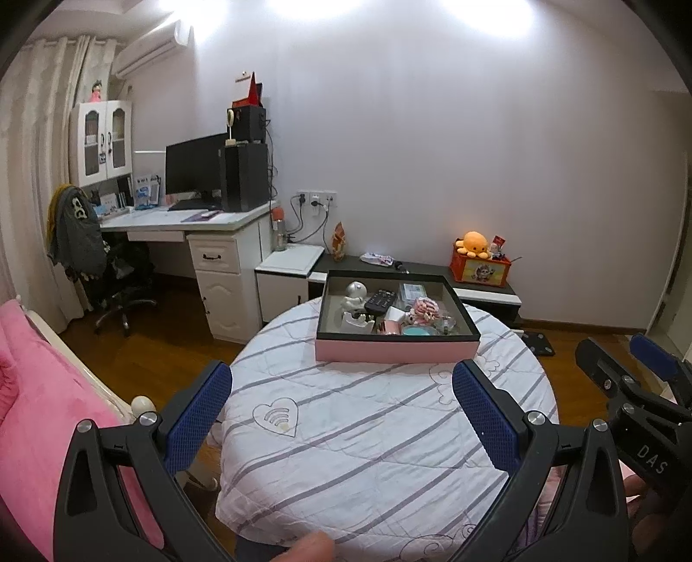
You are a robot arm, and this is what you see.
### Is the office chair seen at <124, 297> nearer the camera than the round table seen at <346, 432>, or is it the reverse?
round table

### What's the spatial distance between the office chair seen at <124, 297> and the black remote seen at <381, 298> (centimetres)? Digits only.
187.1

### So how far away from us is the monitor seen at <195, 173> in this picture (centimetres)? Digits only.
142.1

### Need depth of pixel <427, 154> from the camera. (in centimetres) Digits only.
132.5

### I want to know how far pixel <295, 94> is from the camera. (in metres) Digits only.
1.271

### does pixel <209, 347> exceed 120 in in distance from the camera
No

